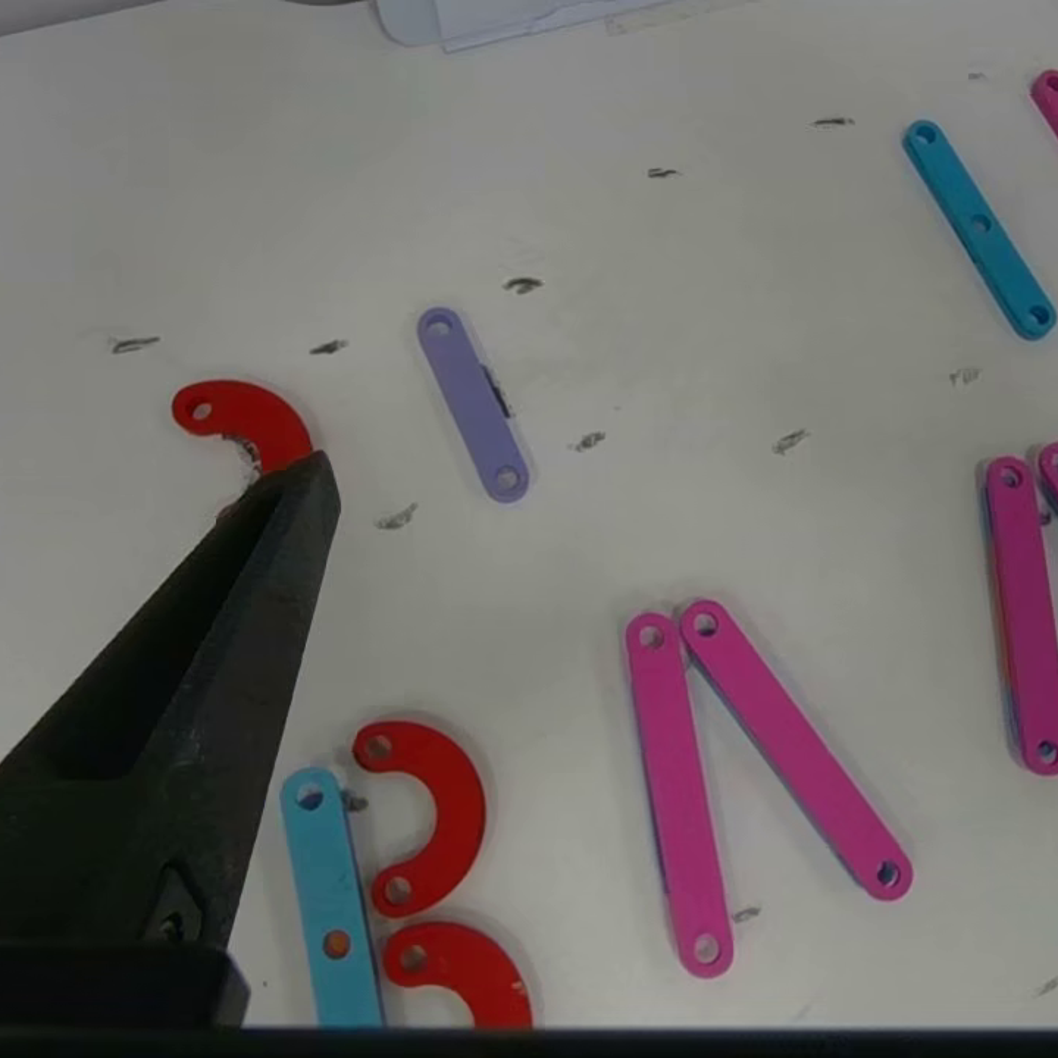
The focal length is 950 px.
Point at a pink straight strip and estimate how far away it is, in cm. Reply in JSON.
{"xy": [656, 656], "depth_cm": 35.9}
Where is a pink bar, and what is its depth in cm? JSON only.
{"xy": [1054, 93], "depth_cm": 46.4}
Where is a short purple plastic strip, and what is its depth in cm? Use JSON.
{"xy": [459, 372], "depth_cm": 38.6}
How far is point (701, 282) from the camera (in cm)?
41.8
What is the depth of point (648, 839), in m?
0.35
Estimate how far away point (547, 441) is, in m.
0.39
